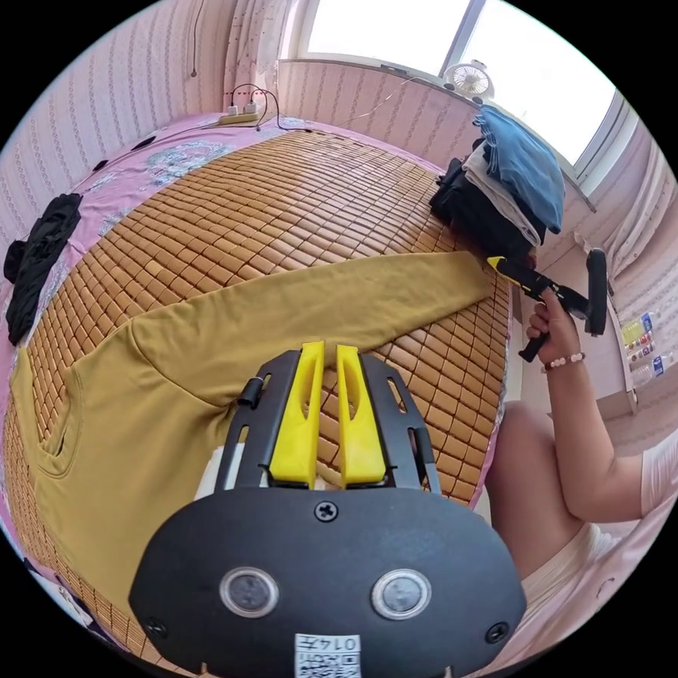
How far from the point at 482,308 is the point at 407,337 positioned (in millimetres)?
191

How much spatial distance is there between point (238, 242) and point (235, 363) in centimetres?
20.9

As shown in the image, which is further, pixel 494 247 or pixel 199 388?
pixel 494 247

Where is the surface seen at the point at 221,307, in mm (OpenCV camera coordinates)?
(-147, -40, 244)

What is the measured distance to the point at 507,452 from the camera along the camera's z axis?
259 millimetres

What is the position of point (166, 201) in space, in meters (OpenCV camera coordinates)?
(-0.394, -0.319, 0.335)

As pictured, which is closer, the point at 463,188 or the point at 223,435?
the point at 223,435

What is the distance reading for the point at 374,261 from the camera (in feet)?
1.045

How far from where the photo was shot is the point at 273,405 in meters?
0.080

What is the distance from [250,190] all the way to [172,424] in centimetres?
45.6

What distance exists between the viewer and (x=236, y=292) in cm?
25.6

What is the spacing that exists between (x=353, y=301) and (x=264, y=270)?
13.4 cm

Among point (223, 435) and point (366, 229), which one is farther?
point (366, 229)

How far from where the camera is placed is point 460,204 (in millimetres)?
371

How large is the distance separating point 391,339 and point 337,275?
114 millimetres

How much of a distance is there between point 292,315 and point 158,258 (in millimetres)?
270

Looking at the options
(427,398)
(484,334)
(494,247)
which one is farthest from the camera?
(494,247)

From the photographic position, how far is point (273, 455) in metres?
0.064

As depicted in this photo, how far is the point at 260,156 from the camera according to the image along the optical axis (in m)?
0.462

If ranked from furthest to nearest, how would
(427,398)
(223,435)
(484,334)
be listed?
(484,334) > (427,398) > (223,435)

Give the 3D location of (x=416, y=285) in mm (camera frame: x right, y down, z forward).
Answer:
(122, -85, 321)

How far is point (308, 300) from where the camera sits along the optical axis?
0.867ft

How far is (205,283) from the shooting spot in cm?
26.5
